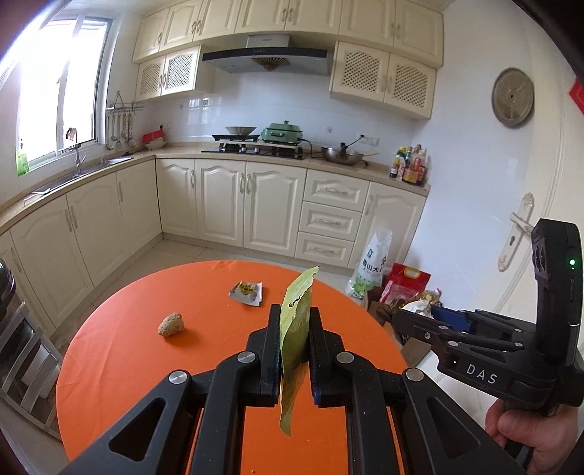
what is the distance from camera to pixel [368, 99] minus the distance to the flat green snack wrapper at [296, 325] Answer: 1340 mm
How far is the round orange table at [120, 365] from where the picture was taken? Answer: 255 mm
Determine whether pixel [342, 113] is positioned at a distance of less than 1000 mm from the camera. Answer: Nope
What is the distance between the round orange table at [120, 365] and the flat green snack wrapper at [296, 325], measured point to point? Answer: 343 mm
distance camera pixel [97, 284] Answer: 1236 mm
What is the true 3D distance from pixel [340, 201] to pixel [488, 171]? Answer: 984 mm
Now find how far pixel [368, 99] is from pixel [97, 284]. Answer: 2385 mm
